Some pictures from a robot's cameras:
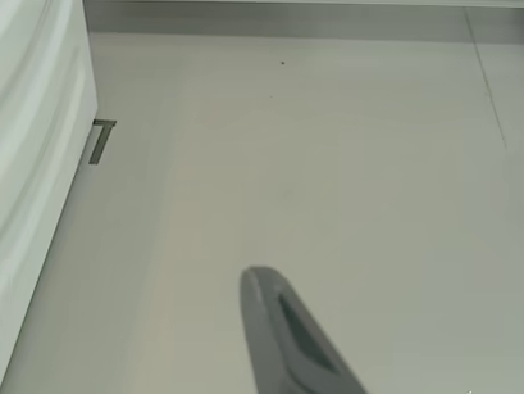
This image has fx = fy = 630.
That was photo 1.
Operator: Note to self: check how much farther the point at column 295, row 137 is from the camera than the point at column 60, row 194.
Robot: 0.139 metres
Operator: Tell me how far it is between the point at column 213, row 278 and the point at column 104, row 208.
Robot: 0.146 metres
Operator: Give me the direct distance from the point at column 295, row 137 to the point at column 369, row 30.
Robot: 0.251 metres
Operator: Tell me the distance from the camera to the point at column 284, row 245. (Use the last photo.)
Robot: 0.623 metres
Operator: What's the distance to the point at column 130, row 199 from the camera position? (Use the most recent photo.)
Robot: 0.655 metres
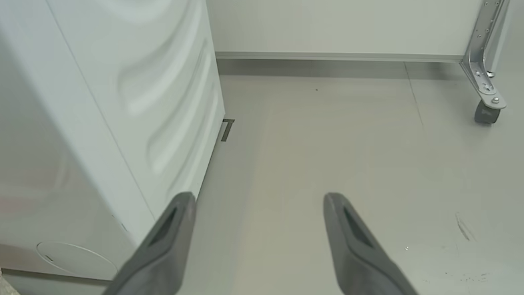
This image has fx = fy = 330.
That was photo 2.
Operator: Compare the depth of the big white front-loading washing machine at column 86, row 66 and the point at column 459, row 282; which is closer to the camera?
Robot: the big white front-loading washing machine at column 86, row 66
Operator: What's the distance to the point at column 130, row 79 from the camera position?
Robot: 0.372 metres
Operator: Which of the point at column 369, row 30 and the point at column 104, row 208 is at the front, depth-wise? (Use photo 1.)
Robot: the point at column 104, row 208
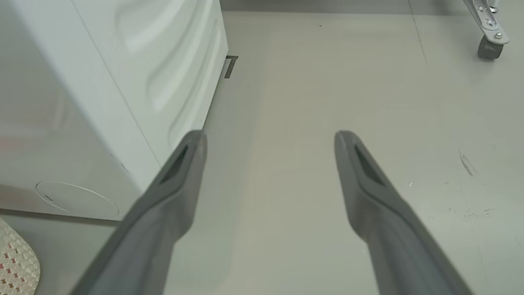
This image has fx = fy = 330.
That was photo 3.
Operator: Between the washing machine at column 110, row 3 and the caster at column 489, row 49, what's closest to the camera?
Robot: the washing machine
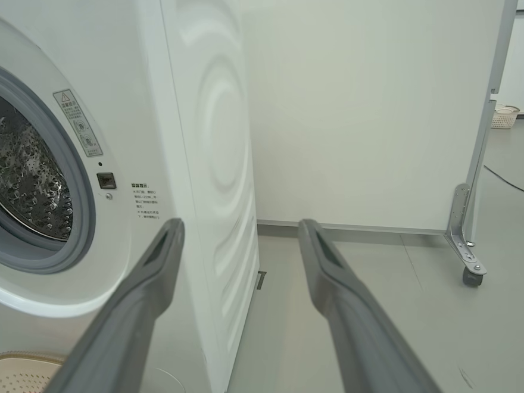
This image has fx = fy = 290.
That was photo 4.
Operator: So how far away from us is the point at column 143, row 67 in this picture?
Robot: 0.265 metres
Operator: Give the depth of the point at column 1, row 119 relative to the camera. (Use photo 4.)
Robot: 0.479 metres
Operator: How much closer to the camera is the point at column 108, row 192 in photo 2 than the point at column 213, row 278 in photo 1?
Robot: 0.267 metres
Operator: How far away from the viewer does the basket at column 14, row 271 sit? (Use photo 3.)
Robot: 0.388 metres
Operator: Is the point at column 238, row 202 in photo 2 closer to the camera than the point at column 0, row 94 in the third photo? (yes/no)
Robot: no
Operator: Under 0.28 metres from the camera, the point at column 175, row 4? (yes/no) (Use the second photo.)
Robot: no
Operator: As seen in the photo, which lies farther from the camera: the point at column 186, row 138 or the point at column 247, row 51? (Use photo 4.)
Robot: the point at column 247, row 51
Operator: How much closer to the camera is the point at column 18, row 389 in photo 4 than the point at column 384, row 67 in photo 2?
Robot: 0.489 metres
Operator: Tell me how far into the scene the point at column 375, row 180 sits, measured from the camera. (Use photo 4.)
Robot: 0.896 metres
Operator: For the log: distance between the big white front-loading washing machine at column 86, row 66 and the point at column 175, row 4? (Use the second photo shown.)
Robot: 0.250 metres
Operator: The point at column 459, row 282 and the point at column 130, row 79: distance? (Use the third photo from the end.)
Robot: 0.521 metres
